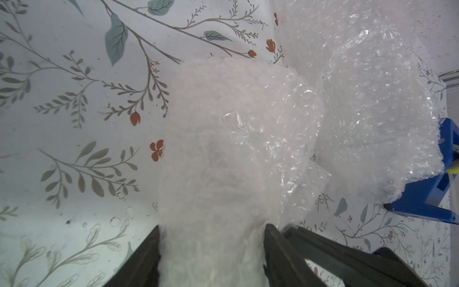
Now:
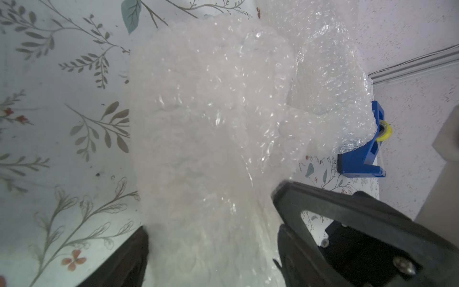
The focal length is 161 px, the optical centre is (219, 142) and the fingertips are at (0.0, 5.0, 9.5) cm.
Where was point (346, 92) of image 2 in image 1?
[394, 120]
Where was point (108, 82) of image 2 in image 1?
[85, 121]
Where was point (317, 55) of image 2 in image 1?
[351, 70]
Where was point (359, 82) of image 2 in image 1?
[416, 106]
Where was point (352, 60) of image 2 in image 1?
[407, 74]
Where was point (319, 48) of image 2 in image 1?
[353, 62]
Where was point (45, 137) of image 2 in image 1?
[15, 184]
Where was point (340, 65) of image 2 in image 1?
[386, 83]
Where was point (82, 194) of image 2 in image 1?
[50, 243]
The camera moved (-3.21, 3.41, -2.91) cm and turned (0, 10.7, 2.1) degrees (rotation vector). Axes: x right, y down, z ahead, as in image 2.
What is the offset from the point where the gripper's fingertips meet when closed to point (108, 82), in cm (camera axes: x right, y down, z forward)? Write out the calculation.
Same point in image 1: (85, 121)
Lens distortion: small
Corrected for the turn = (85, 121) rotated by (0, -10.7, -2.1) degrees = (23, 123)
Shift in x = 23 - 108 = -85 px
Pixels from centre = 23 - 219 = -196 px
Depth = (focal length * move right - pixels from centre * move ahead) / shift = (161 * (-3.21) - (-196) * (-2.91)) / (-85) = (-516.81 - 570.36) / (-85) = -1087.17 / (-85) = 12.8 cm
Right of the camera ~ -8.8 cm
Down from the camera ~ -4.4 cm
From the fingertips = (right, down, depth) - fingertips = (-8.8, -4.4, 12.8) - (0.0, 5.0, 9.5) = (-8.8, -9.4, 3.3) cm
Would closing now pinch that exact spot? no
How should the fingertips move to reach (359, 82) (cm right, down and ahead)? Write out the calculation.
Same point in image 1: (416, 106)
Lens distortion: small, but non-square pixels can throw off triangulation
Depth ~ 18.8 cm
Right of the camera ~ 16.6 cm
Down from the camera ~ -6.6 cm
From the fingertips = (right, down, depth) - fingertips = (16.6, -6.6, 18.8) - (0.0, 5.0, 9.5) = (16.6, -11.6, 9.3) cm
Would closing now pinch that exact spot? no
